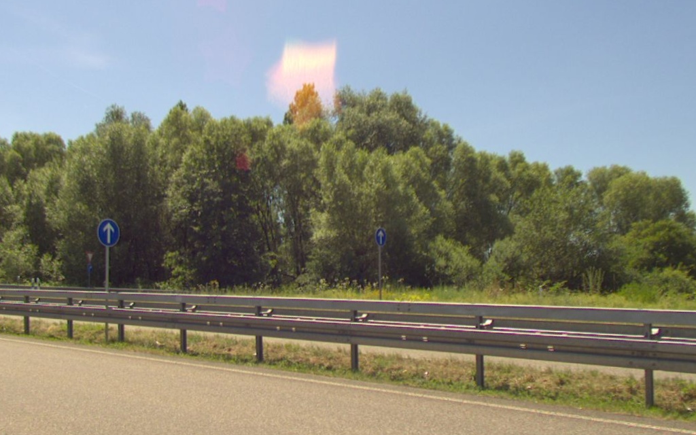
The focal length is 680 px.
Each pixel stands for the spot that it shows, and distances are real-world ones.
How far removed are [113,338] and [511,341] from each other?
27.8 feet

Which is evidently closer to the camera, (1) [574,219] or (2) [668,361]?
(2) [668,361]

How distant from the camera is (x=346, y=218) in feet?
146

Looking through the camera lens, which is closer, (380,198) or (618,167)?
(380,198)

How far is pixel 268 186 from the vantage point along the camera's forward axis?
45.3 m

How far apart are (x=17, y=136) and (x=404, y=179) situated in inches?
1667

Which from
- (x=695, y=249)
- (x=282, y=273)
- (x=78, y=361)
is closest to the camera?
(x=78, y=361)

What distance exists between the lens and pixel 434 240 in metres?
43.9

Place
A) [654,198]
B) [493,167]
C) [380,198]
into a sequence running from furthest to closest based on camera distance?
[654,198] → [493,167] → [380,198]

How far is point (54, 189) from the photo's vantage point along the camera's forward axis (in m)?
56.1

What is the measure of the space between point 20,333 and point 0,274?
4169 cm

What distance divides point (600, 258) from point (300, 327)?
3748 cm

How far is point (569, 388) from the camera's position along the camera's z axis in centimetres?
879

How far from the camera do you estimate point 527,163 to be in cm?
7326

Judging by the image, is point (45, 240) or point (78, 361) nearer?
point (78, 361)

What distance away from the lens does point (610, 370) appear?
9.16 meters

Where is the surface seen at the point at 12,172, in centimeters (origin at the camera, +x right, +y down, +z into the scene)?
(-3219, -426, 6207)

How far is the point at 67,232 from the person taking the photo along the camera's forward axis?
157 ft

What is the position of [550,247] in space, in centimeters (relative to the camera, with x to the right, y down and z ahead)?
(1315, 200, 4681)

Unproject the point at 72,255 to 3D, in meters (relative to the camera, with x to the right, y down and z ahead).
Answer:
(-19.97, 2.57, 47.07)

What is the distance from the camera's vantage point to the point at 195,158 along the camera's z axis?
4449cm

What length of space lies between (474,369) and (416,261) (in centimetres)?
3228

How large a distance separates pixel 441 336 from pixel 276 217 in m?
49.8
